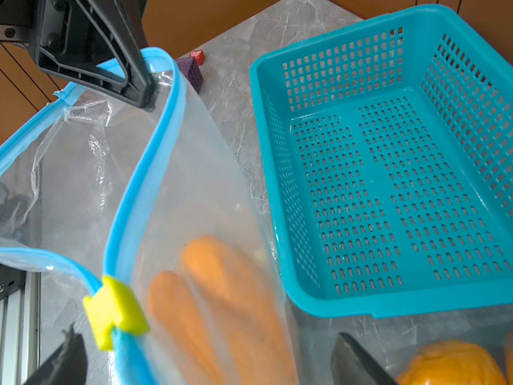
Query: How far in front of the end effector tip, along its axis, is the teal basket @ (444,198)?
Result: 25.8 centimeters
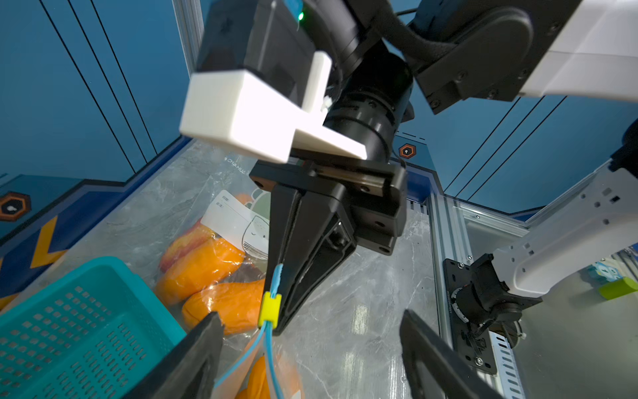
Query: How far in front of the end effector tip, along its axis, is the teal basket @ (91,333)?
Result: 15.3 centimeters
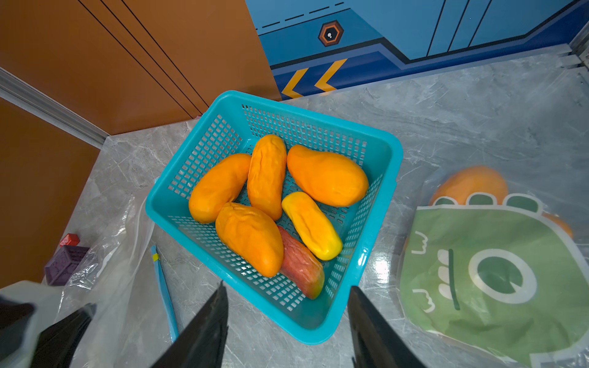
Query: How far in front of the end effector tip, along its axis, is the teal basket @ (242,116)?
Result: 38.0 centimeters
